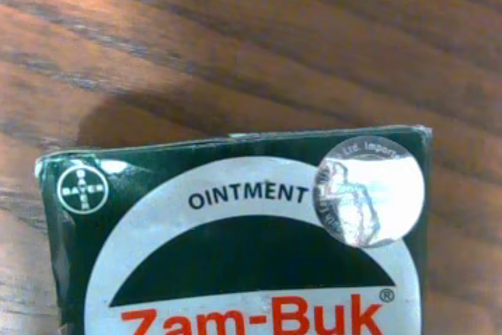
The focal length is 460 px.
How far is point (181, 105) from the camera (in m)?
0.094
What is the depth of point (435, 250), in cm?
10.4
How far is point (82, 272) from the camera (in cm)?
6.9
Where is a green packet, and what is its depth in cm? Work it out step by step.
Location: (239, 240)
Endpoints: (58, 295), (421, 294)
Size in the image = sqrt((421 - 58)^2 + (295 - 294)^2) = 363 px
Real size ≈ 5.7 cm
Depth = focal length * real size / size in the image = 460 * 5.7 / 363 = 7.2 cm
